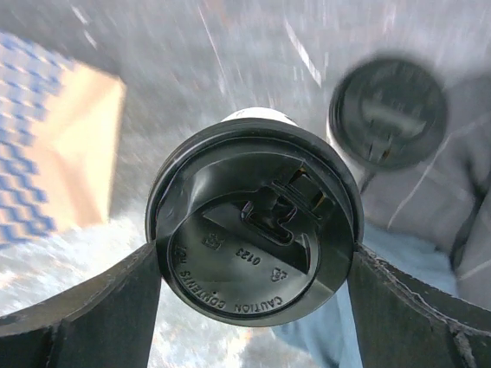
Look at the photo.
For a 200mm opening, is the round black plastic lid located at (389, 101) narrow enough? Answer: Yes
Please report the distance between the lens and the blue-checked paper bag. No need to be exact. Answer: 395mm
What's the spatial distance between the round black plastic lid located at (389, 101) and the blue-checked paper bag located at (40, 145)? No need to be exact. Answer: 349mm
